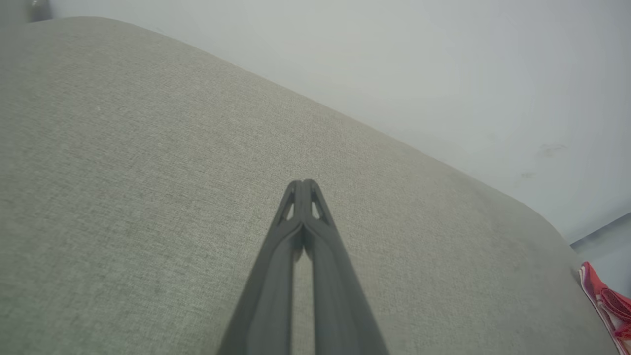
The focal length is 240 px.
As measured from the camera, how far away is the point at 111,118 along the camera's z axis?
0.711ft

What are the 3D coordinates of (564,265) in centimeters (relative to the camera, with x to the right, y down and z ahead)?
(43.8, 16.8, 39.9)

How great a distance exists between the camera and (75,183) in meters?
0.16

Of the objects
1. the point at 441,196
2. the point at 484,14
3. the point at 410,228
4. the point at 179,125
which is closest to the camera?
the point at 179,125

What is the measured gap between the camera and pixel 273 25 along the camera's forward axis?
552 millimetres

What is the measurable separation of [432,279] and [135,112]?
339mm

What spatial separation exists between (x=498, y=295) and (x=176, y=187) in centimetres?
35.1

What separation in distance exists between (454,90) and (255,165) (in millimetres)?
587

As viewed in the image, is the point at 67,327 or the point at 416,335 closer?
the point at 67,327

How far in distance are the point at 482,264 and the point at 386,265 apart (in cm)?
15.3

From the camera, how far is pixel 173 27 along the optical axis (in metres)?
0.57

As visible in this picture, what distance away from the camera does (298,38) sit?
0.56m

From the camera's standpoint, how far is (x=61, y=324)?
11.6 cm

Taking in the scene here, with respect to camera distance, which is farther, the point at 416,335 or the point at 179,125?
the point at 179,125

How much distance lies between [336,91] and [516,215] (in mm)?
477

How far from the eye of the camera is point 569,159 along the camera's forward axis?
2.303ft

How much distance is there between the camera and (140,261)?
15.0 centimetres

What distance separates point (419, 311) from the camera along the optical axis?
212 millimetres

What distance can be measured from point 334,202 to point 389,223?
2.71 inches

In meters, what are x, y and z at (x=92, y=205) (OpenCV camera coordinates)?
(-0.150, 0.025, 0.159)

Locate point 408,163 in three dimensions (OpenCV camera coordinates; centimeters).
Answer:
(16.1, -0.9, 41.1)

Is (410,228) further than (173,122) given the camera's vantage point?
Yes

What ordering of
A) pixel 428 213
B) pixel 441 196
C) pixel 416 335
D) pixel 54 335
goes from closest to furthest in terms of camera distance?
pixel 54 335 < pixel 416 335 < pixel 428 213 < pixel 441 196
